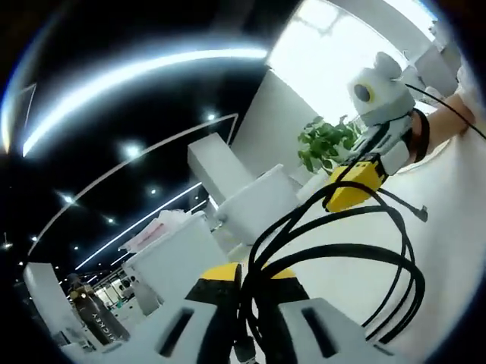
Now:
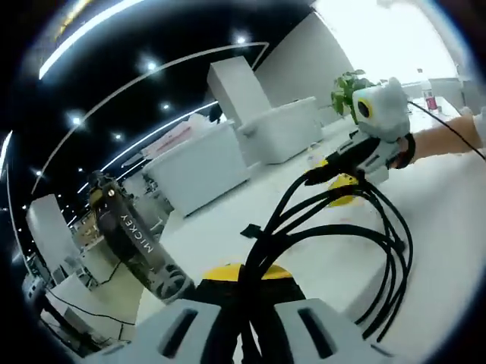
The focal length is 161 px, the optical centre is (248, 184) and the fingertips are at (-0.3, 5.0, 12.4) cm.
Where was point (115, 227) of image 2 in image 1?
[90, 320]
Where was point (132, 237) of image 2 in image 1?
[102, 331]
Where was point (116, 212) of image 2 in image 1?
[89, 310]
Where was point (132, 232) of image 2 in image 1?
[101, 327]
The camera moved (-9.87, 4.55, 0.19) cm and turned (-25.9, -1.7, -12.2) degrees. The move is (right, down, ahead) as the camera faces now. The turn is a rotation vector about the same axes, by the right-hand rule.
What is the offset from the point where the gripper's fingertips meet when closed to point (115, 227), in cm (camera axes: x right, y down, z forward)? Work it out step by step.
Match in image 1: (90, 320)
Lens distortion: too large to triangulate
Depth by eye ≈ 14.0 cm
Right of the camera ≈ -16.3 cm
Down from the camera ≈ 5.3 cm
Offset = (right, down, depth) − fingertips = (-16.3, 5.3, 14.0) − (-0.3, 5.0, 12.4) = (-16.0, 0.3, 1.6) cm
Would the fingertips close on that exact spot? no
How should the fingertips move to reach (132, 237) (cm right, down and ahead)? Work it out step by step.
Match in image 1: (102, 331)
Lens distortion: too large to triangulate
Depth by eye ≈ 14.2 cm
Right of the camera ≈ -13.4 cm
Down from the camera ≈ 6.1 cm
Offset = (right, down, depth) − fingertips = (-13.4, 6.1, 14.2) − (-0.3, 5.0, 12.4) = (-13.1, 1.1, 1.8) cm
Would the fingertips close on that exact spot? no
